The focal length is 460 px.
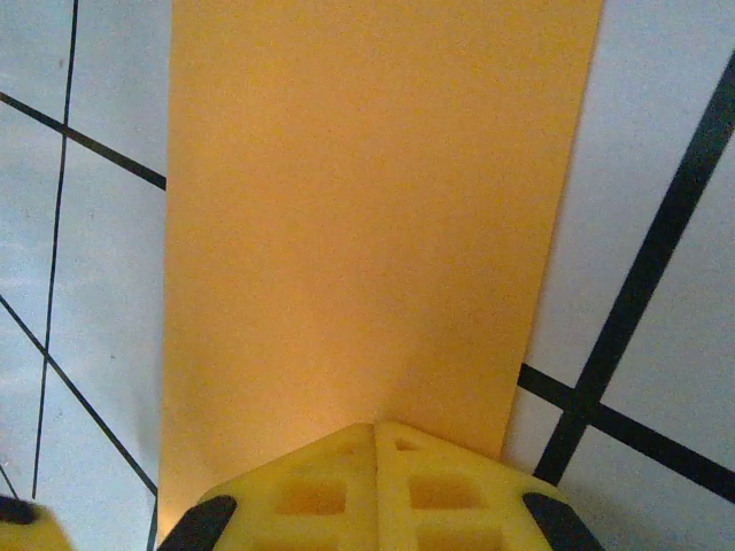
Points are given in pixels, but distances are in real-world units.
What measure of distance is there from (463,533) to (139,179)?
0.451 ft

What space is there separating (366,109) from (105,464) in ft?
0.559

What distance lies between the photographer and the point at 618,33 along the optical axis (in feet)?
0.211

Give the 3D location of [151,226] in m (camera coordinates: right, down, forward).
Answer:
(-0.068, -0.017, 0.142)

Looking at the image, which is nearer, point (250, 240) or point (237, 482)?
point (237, 482)

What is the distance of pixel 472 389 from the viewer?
8.1 cm

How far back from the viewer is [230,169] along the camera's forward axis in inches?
4.53

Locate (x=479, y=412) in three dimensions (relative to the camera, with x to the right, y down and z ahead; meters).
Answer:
(0.020, 0.024, 0.081)

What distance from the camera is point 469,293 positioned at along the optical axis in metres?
0.080

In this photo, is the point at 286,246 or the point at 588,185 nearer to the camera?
the point at 588,185

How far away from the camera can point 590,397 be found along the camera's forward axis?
0.070 meters

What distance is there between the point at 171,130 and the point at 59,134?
8.3cm

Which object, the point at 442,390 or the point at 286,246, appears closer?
the point at 442,390

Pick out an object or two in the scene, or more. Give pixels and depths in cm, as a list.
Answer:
- paper (369, 207): 9.0 cm

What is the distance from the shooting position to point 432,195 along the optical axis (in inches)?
3.23

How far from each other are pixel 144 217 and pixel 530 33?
0.123m

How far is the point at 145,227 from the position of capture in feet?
0.474

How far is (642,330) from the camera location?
6.5 cm
